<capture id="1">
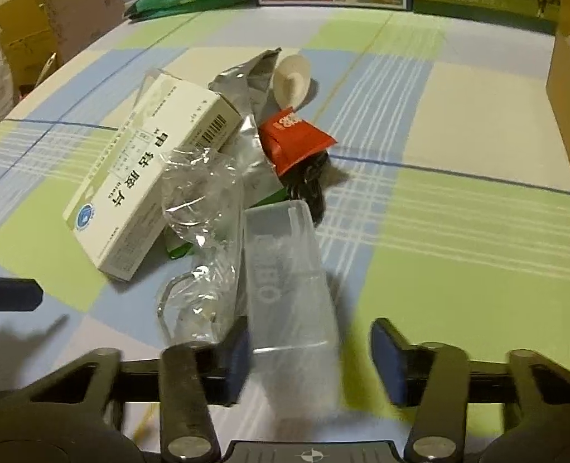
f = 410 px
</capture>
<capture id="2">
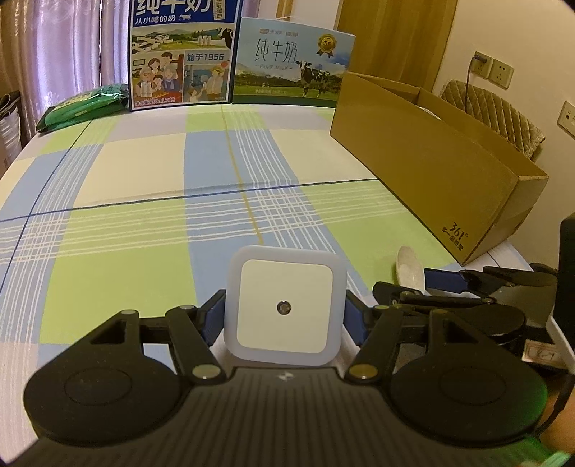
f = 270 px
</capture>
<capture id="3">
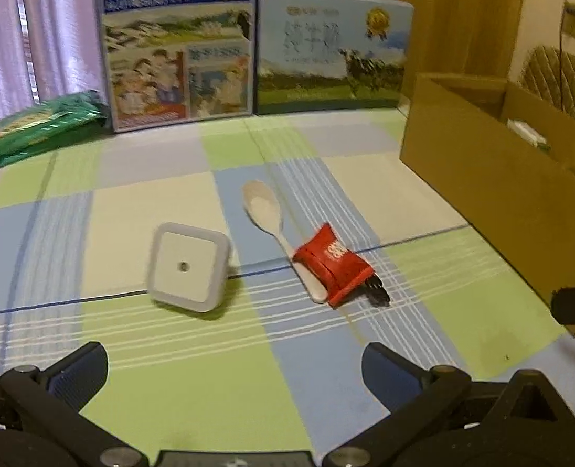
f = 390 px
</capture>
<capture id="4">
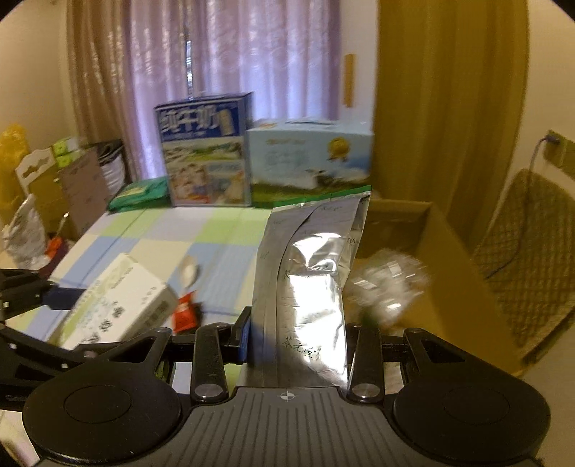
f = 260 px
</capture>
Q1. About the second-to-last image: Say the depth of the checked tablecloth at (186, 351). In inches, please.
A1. about 11.0 in

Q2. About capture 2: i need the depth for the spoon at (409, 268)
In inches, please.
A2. about 9.4 in

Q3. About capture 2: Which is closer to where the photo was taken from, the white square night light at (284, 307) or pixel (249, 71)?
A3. the white square night light at (284, 307)

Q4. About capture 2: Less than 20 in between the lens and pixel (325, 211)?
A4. yes

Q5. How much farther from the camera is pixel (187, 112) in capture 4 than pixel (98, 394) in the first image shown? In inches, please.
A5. 17.7 in

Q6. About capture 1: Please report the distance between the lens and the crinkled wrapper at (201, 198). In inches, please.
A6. about 7.8 in

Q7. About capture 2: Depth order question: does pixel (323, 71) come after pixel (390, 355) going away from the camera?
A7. yes

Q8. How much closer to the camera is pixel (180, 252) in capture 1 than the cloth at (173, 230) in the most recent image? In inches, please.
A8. 13.9 in

